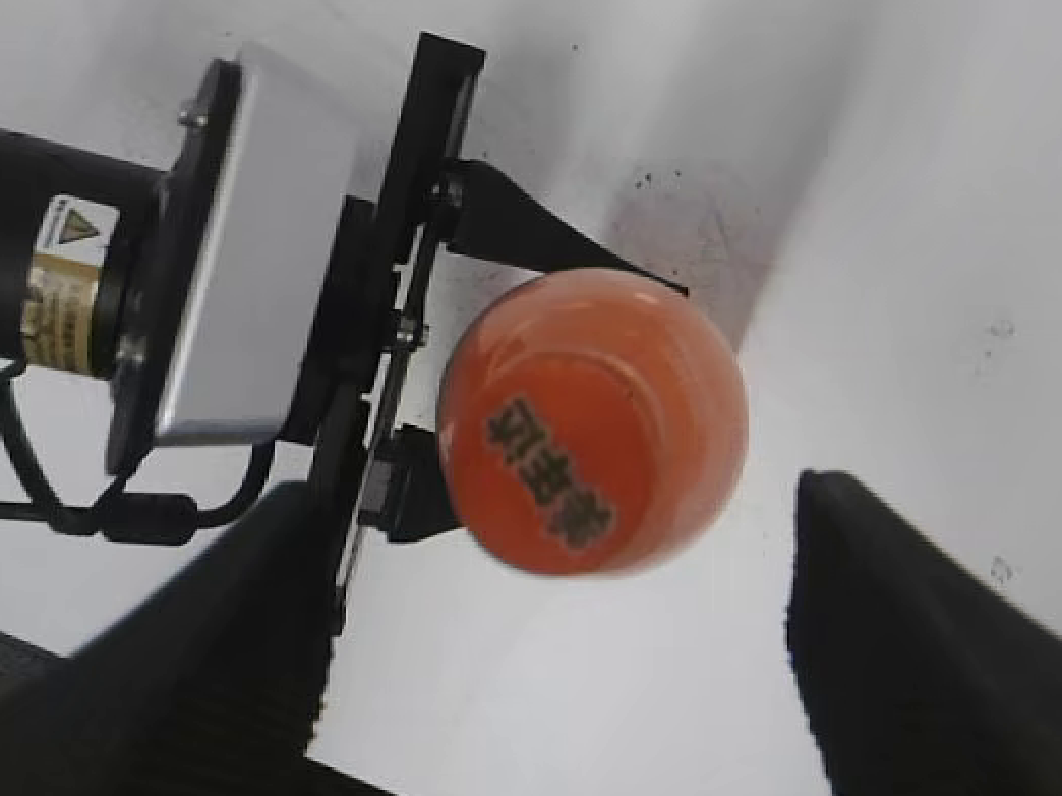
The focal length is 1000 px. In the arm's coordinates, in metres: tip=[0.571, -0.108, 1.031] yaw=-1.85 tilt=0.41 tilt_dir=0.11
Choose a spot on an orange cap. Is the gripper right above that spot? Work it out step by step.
Orange cap: at (593, 414)
Going straight down, the gripper lands at: (582, 524)
Error right in the picture ≈ 0.001 m
Error up in the picture ≈ 0.015 m
Picture right, in the arm's axes = (cos(yaw), sin(yaw)) = (cos(-1.85), sin(-1.85)) = (-0.276, -0.961)
Picture up, in the arm's axes = (-sin(yaw), cos(yaw)) = (0.961, -0.276)
Move = error right × picture right + error up × picture up = 0.001 × (-0.276, -0.961) + 0.015 × (0.961, -0.276) = (0.014, -0.005) m
New position = tip + move = (0.571, -0.108) + (0.014, -0.005) = (0.585, -0.113) m
Distance to move = √(0.014² + (-0.005)²) = 0.015 m
Lined up (within 0.02 m)? 0.015 < 0.02, so yes
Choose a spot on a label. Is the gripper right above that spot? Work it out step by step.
Label: at (72, 243)
Going straight down, the gripper lands at: (582, 524)
Error right in the picture ≈ -0.135 m
Error up in the picture ≈ 0.044 m
Picture right, in the arm's axes = (cos(yaw), sin(yaw)) = (cos(-1.85), sin(-1.85)) = (-0.276, -0.961)
Picture up, in the arm's axes = (-sin(yaw), cos(yaw)) = (0.961, -0.276)
Move = error right × picture right + error up × picture up = -0.135 × (-0.276, -0.961) + 0.044 × (0.961, -0.276) = (0.080, 0.118) m
New position = tip + move = (0.571, -0.108) + (0.080, 0.118) = (0.651, 0.010) m
Distance to move = √(0.080² + 0.118²) = 0.143 m
Lined up (within 0.02 m)? 0.143 ≥ 0.02, so no
